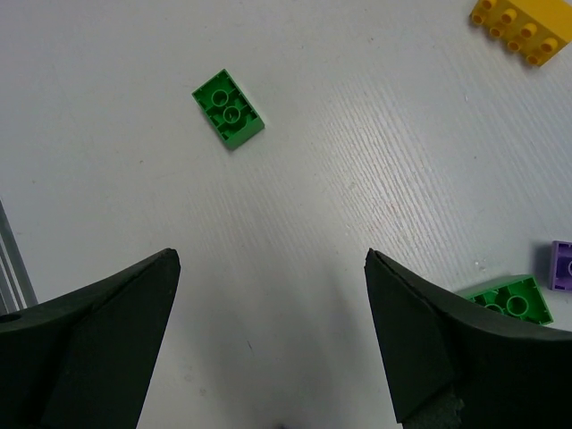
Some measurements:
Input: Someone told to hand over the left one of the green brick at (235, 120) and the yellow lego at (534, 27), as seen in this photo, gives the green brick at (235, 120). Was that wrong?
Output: no
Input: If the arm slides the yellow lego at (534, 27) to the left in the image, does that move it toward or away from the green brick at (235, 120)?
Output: toward
